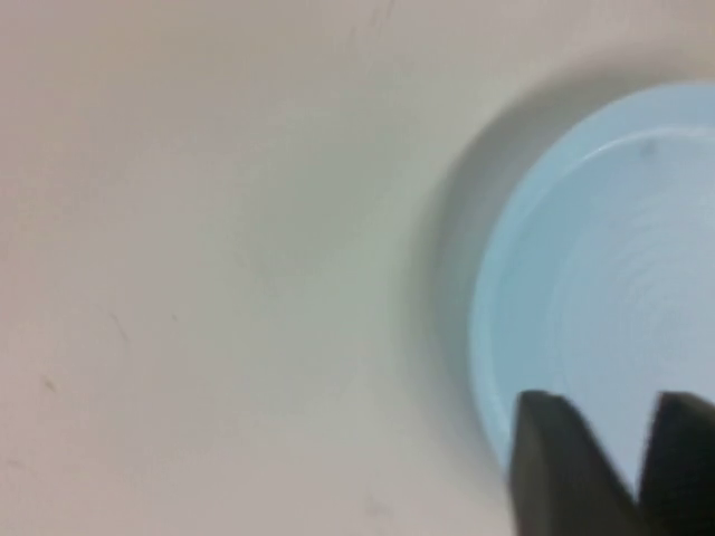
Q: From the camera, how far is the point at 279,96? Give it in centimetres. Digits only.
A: 22.0
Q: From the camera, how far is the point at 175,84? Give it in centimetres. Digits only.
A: 21.5
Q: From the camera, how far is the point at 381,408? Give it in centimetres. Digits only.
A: 22.2
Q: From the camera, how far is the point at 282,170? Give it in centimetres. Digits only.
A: 21.8
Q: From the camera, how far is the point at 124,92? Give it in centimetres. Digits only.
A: 21.2
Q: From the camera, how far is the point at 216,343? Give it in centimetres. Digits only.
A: 21.0
